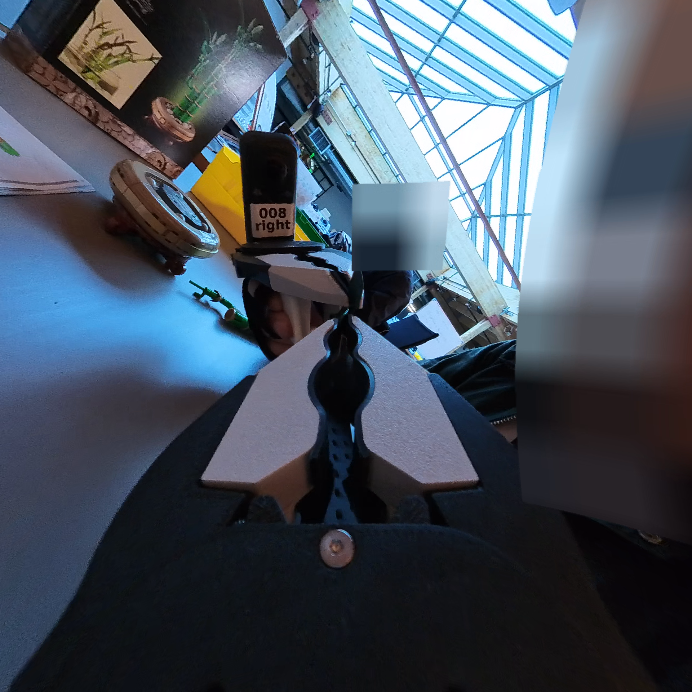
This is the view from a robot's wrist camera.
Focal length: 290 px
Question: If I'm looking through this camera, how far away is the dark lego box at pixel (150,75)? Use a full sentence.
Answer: The distance between the lens and the dark lego box at pixel (150,75) is 14.3 inches.

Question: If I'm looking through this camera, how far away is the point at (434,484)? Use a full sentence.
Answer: The distance between the lens and the point at (434,484) is 2.5 inches.

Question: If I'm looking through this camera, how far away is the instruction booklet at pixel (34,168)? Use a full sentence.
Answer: The distance between the lens and the instruction booklet at pixel (34,168) is 9.0 inches.

